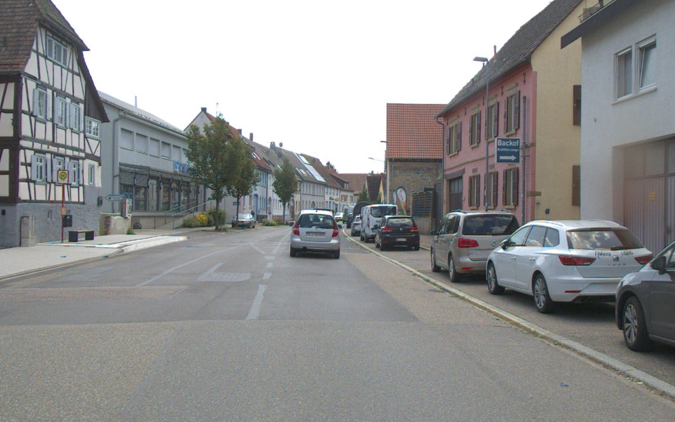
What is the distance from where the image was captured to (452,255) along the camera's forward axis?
16117 millimetres

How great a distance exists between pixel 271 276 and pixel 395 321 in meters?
6.76

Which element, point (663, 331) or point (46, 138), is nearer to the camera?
point (663, 331)

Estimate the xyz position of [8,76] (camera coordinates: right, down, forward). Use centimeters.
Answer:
(-1289, -504, 2650)

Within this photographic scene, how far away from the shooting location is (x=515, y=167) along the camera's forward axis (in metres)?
28.7

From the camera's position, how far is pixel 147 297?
1209cm

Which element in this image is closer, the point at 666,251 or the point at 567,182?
the point at 666,251

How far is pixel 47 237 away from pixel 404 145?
46.7m

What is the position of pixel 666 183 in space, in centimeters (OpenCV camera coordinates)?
(860, -69, 1754)

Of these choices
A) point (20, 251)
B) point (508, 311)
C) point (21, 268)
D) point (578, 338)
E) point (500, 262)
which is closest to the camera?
point (578, 338)

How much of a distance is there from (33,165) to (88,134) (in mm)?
6836

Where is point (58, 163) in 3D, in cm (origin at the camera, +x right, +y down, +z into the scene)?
(-1262, -204, 3054)

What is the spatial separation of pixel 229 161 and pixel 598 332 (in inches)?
1876

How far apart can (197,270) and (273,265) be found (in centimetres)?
228

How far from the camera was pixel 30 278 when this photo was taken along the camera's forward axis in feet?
53.1

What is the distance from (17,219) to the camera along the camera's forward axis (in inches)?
1047

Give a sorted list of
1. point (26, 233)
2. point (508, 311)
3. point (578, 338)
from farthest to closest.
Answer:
point (26, 233)
point (508, 311)
point (578, 338)

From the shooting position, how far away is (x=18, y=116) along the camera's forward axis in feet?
87.1

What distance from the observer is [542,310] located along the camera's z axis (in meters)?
10.9

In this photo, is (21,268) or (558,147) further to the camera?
(558,147)

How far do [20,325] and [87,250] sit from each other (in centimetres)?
1774

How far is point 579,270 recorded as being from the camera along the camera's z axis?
10.2 meters

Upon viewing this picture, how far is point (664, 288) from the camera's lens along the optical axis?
725cm
